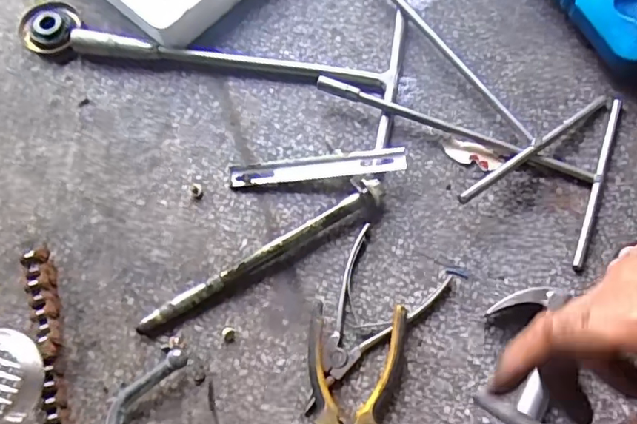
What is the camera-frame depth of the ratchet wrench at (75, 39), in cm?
56.6
